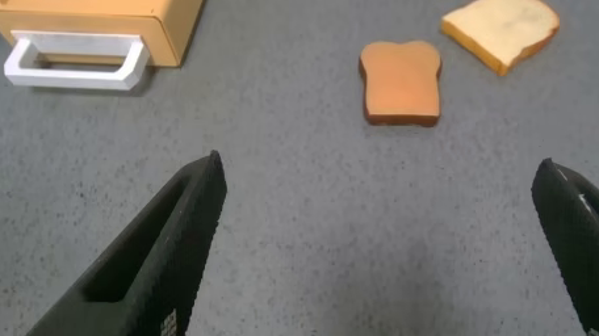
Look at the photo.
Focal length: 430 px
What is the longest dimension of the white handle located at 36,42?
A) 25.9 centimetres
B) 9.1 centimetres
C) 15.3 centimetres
C
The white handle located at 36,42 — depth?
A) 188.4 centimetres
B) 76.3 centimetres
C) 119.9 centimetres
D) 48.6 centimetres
D
